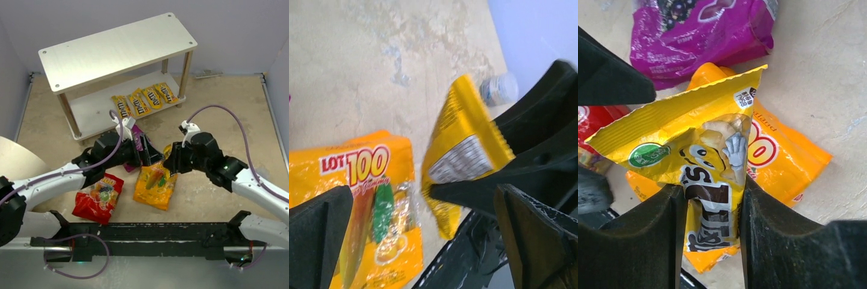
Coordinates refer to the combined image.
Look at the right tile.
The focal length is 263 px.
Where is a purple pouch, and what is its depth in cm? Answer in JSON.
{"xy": [707, 24], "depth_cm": 22.8}
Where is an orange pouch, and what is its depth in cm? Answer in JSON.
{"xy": [786, 156], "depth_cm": 18.9}
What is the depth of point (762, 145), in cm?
19.6
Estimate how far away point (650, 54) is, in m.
0.247
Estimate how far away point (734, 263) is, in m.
0.286
